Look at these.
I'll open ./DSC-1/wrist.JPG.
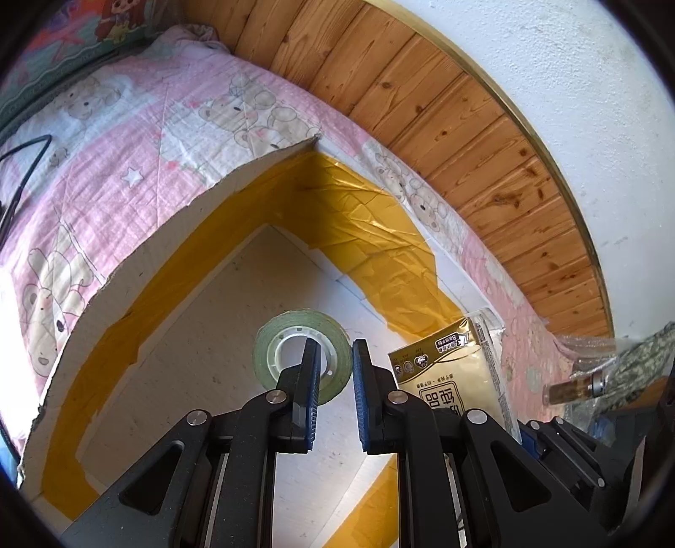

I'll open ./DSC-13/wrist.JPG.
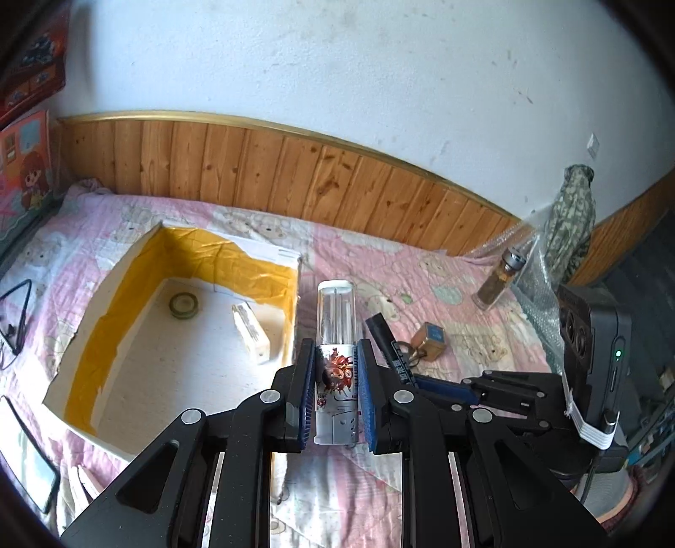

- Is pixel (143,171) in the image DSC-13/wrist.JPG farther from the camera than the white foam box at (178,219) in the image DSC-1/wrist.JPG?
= Yes.
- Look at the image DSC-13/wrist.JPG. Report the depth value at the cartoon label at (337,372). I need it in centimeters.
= 10.9
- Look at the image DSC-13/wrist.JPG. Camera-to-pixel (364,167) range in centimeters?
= 57.9
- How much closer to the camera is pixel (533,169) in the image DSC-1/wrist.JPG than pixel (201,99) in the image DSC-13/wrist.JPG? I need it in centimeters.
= 9.7
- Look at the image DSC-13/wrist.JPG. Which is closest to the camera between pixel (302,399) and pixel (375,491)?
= pixel (302,399)
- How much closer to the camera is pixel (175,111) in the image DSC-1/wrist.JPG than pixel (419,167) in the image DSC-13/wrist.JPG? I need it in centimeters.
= 36.7
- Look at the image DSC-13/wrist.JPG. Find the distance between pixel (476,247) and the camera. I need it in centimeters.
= 80.3
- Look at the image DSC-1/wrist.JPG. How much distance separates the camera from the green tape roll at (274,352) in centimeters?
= 11.8
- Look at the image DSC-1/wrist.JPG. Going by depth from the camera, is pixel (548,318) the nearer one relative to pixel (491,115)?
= No.
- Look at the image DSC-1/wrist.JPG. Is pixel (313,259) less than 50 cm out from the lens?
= Yes.
